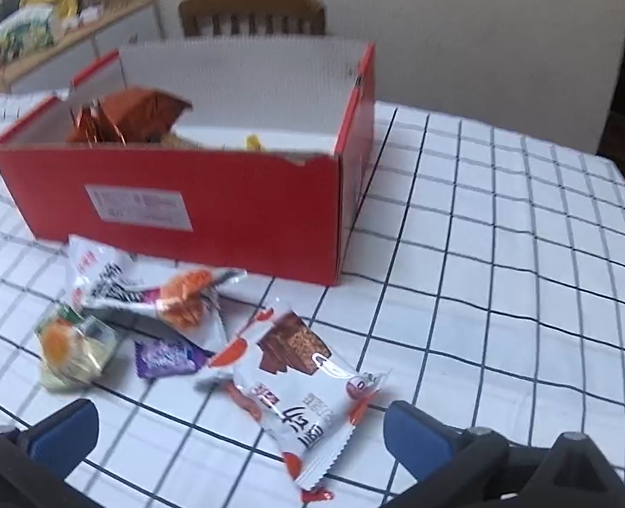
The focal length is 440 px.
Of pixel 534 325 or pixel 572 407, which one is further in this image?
pixel 534 325

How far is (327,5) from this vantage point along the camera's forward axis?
1.022 metres

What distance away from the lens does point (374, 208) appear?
369 mm

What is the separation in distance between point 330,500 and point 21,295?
0.285m

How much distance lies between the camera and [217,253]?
0.306 metres

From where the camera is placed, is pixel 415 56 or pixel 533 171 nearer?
pixel 533 171

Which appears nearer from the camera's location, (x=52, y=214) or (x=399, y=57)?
(x=52, y=214)

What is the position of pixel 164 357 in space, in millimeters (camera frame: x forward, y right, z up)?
(255, -90, -63)

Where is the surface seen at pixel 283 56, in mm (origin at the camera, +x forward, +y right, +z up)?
(400, -22, 192)

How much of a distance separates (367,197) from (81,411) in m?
0.313

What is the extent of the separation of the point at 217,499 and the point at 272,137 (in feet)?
1.164

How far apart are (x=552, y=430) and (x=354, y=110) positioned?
23.2 centimetres

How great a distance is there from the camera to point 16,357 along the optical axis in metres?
0.261

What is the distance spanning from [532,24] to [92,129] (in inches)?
41.35

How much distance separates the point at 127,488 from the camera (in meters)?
0.201

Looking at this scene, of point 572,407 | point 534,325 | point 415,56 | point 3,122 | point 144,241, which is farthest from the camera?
point 415,56

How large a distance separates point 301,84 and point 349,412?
321mm

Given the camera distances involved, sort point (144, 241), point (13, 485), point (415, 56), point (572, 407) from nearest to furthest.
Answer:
point (13, 485) → point (572, 407) → point (144, 241) → point (415, 56)

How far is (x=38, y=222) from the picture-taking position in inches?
13.08

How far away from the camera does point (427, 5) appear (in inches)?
37.61

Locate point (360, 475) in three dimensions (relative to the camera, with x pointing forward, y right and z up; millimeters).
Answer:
(212, 29, -115)

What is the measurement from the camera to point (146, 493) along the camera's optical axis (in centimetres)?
20.0

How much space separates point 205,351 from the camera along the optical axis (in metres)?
0.265
